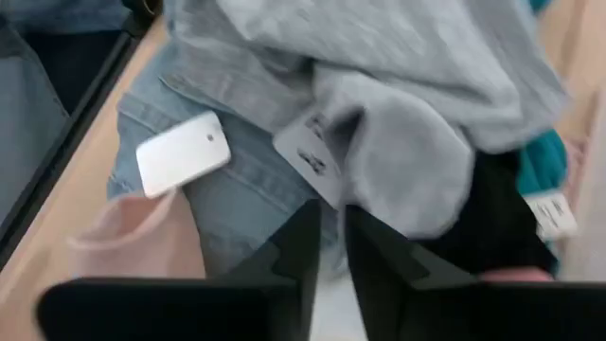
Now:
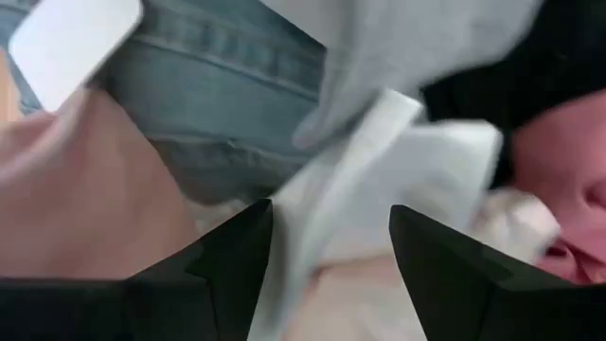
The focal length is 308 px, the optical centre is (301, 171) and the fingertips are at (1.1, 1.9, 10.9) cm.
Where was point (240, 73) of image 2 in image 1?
[275, 205]
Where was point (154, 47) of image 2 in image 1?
[227, 176]
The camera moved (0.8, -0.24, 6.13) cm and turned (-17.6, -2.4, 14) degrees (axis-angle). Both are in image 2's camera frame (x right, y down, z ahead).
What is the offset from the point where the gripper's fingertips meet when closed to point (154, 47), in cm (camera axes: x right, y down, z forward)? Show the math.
Match in image 1: (227, 176)
Lens distortion: small
With the camera's turn undone = (227, 176) rotated by (17.6, 2.4, -14) degrees = (230, 97)
Shift in x = 230 - 154 = 76 px
Pixels from centre = 230 - 301 = -71 px
Depth = (focal length * move right - pixels from centre * move ahead) / shift = (308 * 0.8 - (-71) * 6.13) / 76 = (246.4 - (-435.23)) / 76 = 681.63 / 76 = 9.0 cm
Right of the camera = (x - centre x) * depth / focal length = (154 - 301) * 9.0 / 308 = -4.3 cm
Down from the camera = (y - centre y) * depth / focal length = (47 - 171) * 9.0 / 308 = -3.6 cm
Offset = (right, down, depth) - fingertips = (-4.3, -3.6, 9.0) - (1.1, 1.9, 10.9) = (-5.4, -5.5, -1.9) cm
Between the fingers? no
